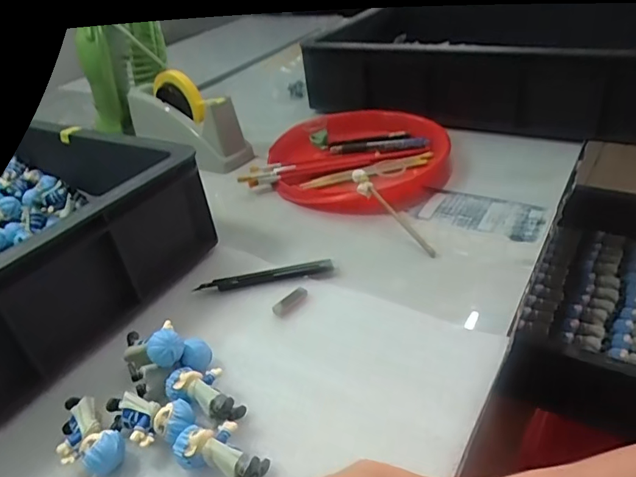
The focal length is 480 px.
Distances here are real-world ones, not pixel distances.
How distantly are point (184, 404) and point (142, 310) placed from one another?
5.69 inches

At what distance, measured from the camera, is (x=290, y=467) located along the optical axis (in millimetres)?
324

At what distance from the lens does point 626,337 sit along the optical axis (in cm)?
65.9

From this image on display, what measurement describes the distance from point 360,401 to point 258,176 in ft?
1.256

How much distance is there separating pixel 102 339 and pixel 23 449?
107 millimetres

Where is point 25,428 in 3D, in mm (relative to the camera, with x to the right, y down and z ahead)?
(-226, 147, 374)

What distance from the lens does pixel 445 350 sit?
1.295 ft

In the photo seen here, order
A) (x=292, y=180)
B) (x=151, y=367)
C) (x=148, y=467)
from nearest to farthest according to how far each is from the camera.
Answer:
(x=148, y=467) < (x=151, y=367) < (x=292, y=180)

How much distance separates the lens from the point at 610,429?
1.918 feet

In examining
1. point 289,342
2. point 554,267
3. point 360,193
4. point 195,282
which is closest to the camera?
point 289,342

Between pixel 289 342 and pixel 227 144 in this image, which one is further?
pixel 227 144

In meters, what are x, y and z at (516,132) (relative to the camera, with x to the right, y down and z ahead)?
(0.303, -0.162, 0.737)

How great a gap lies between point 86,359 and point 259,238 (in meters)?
0.226

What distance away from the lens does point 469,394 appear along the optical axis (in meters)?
0.352

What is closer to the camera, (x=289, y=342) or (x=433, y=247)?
(x=289, y=342)

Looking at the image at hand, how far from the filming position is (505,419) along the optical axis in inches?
31.37

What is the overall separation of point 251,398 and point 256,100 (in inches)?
34.20

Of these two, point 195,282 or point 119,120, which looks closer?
point 195,282

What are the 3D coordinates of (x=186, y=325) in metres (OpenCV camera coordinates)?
(-0.122, 0.081, 0.445)

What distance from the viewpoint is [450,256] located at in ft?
1.624

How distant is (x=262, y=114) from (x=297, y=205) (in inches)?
22.65

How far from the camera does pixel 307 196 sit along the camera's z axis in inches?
24.74

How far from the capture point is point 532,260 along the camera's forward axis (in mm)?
483
